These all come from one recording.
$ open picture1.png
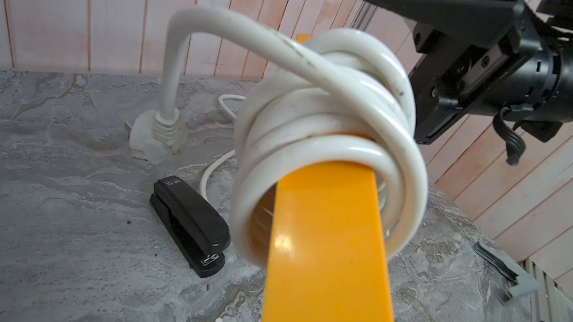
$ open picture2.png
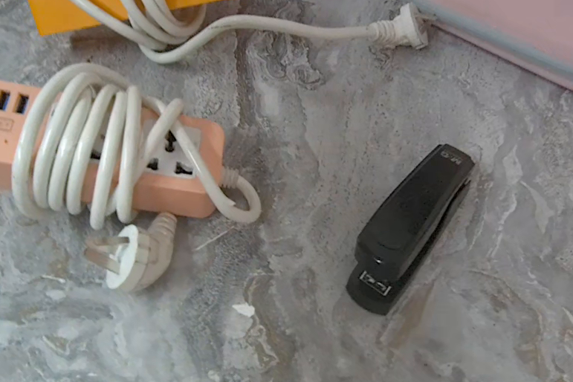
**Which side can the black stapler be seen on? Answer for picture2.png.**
right

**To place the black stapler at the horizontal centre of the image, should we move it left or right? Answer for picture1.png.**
right

